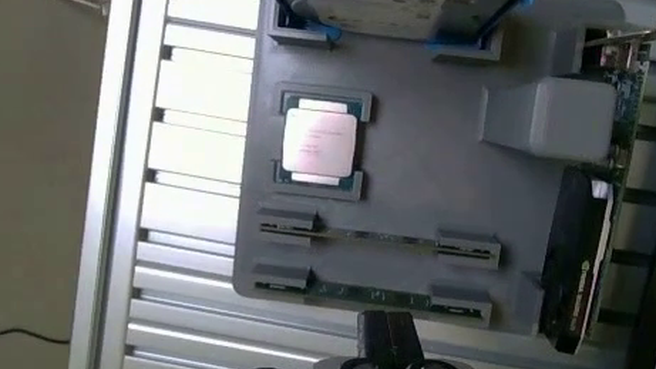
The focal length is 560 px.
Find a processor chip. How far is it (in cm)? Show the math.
Pixel: (320, 136)
Endpoints: (316, 181), (321, 110)
Apparent span = sqrt((321 - 316)**2 + (181 - 110)**2) = 71 px
Real span ~ 4.2 cm
Distance = focal length * real span / apparent span = 560 * 4.2 / 71 = 33.1 cm
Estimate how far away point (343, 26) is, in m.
0.311
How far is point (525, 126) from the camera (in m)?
0.217
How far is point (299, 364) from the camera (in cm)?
36.9
